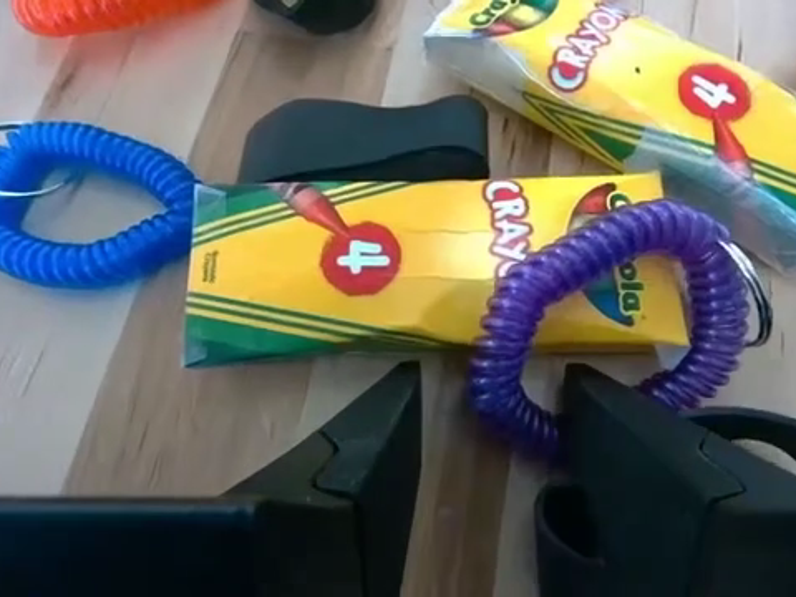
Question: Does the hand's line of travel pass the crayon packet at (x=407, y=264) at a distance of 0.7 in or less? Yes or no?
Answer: No.

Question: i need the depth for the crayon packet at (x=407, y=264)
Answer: Approximately 4.0 in.

